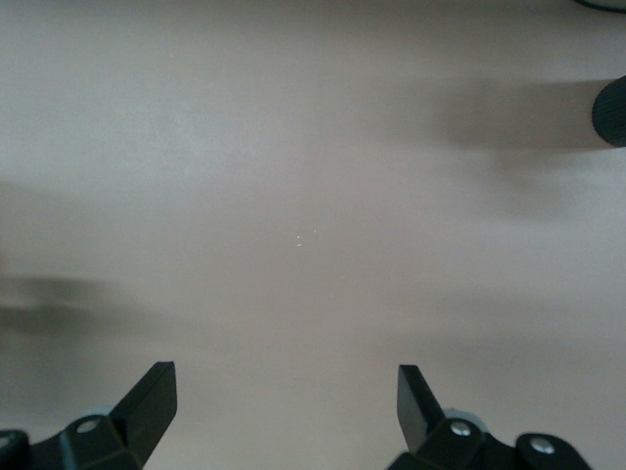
**Question:** I want to know how far the spot at pixel column 47, row 155 is from the spot at pixel column 174, row 271. I need it in cm. No need to be exact. Tell me briefly.
**Answer:** Just about 27 centimeters.

**Question:** From where this photo was taken, how far away is the spot at pixel column 555, row 188 (cm)? No need to be exact. Tell me briefly.
**Answer:** 55 centimeters from the camera.

**Question:** Let me check the distance from the spot at pixel column 257, row 32 to the spot at pixel column 529, row 129. I need it in cm. No need to be exact. Tell me briefly.
**Answer:** approx 42 centimeters

**Question:** How far off is the spot at pixel column 374, row 199 from whoever took this picture (cm)? No need to be exact. Answer in a sentence.
**Answer:** That's 56 centimeters.

